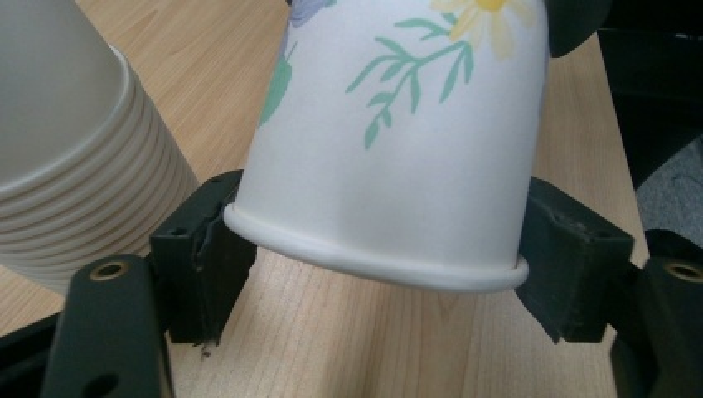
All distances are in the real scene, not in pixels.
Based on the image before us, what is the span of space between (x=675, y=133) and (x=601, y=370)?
0.250 m

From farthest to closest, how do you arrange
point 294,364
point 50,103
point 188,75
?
point 188,75 → point 294,364 → point 50,103

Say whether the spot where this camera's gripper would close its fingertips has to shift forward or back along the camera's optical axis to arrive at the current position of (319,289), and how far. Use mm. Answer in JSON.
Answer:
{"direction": "forward", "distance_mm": 68}

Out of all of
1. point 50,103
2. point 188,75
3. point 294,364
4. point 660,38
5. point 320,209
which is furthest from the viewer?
point 660,38

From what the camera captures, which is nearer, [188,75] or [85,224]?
[85,224]

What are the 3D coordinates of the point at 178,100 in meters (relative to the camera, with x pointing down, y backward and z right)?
(-0.070, -0.254, -0.123)

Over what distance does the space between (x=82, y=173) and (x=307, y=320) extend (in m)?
0.108

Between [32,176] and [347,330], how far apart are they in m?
0.127

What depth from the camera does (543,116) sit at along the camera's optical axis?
244mm

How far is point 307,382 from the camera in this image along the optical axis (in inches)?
6.02

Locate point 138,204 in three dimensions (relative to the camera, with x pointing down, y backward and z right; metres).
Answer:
(0.002, -0.119, -0.071)

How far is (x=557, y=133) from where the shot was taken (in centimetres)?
23.7

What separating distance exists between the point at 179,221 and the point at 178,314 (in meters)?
0.015

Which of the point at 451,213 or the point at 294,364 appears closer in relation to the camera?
the point at 451,213

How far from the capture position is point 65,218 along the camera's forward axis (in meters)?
0.102

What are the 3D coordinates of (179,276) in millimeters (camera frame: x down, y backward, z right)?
(12, -57, -27)

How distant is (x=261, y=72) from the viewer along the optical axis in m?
0.273

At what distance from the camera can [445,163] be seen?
4.9 cm

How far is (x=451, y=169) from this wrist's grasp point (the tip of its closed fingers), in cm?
5.9

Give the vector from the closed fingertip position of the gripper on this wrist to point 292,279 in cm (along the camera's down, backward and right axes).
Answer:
(4.4, -7.1, -3.4)

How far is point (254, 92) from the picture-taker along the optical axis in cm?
26.0

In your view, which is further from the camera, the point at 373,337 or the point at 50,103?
the point at 373,337

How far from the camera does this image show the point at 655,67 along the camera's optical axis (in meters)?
0.290

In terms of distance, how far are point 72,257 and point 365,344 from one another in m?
0.116

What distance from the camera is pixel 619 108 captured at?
288mm

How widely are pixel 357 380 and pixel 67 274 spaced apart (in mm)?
116

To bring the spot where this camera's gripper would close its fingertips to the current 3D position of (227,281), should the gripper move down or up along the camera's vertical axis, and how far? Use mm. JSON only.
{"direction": "down", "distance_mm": 20}
